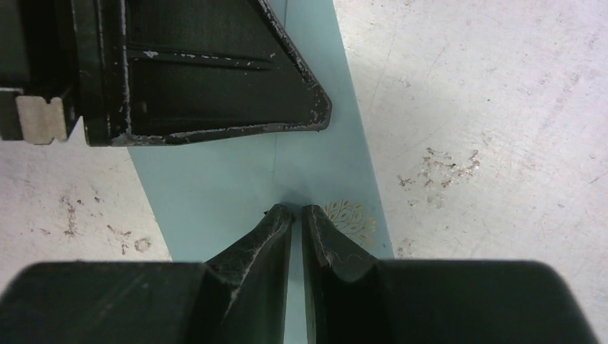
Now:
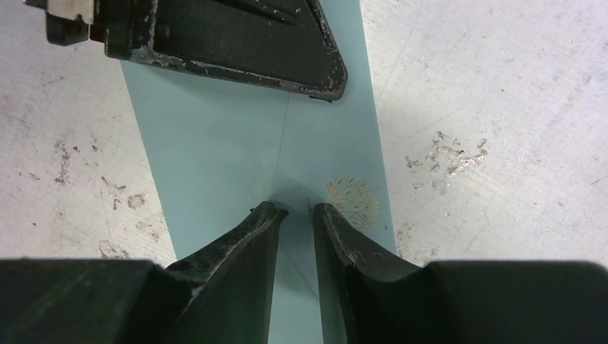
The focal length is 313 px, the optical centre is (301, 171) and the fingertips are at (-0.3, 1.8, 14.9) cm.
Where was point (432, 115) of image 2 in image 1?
[420, 133]
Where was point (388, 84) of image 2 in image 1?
[372, 108]
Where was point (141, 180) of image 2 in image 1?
[145, 224]
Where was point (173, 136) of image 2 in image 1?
[169, 181]
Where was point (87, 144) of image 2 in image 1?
[90, 196]
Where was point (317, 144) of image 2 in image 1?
[310, 172]
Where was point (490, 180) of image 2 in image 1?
[485, 189]
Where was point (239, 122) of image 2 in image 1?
[232, 160]
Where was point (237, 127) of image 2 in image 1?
[230, 166]
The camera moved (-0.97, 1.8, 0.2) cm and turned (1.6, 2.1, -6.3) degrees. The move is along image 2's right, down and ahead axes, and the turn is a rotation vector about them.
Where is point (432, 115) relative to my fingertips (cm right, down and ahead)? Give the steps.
In image 1: (420, 133)
Lens distortion: small
Corrected for the turn = (420, 133) rotated by (-1.6, -2.1, 6.3) degrees = (410, 155)
Shift in y = 155 − 115 = 40 px
Pixels from centre = 155 − 171 = -16 px
Depth = (focal length × move down − pixels from centre × move ahead) ÷ shift = (313 × 1.8 − (-16) × 0.2) ÷ 40 = (563.4 − (-3.2)) ÷ 40 = 566.6 ÷ 40 = 14.2 cm
Right of the camera = (x − centre x) × depth ÷ focal length = (432 − 301) × 14.2 ÷ 313 = 5.9 cm
Down from the camera = (y − centre y) × depth ÷ focal length = (115 − 171) × 14.2 ÷ 313 = -2.5 cm
From the fingertips = (right, down, depth) − fingertips = (5.9, -2.5, 14.2) − (-0.3, 1.8, 14.9) = (6.2, -4.3, -0.7) cm
Is that point where the fingertips would close? no
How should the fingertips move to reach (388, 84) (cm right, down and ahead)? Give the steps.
In image 1: (372, 108)
Lens distortion: small
Corrected for the turn = (372, 108) rotated by (-1.6, -2.1, 6.3) degrees = (366, 125)
Shift in y = 125 − 84 = 41 px
Pixels from centre = 125 − 171 = -46 px
Depth = (focal length × move down − pixels from centre × move ahead) ÷ shift = (313 × 1.8 − (-46) × 0.2) ÷ 41 = (563.4 − (-9.2)) ÷ 41 = 572.6 ÷ 41 = 14.0 cm
Right of the camera = (x − centre x) × depth ÷ focal length = (388 − 301) × 14.0 ÷ 313 = 3.9 cm
Down from the camera = (y − centre y) × depth ÷ focal length = (84 − 171) × 14.0 ÷ 313 = -3.9 cm
From the fingertips = (right, down, depth) − fingertips = (3.9, -3.9, 14.0) − (-0.3, 1.8, 14.9) = (4.2, -5.7, -0.9) cm
Is that point where the fingertips would close? no
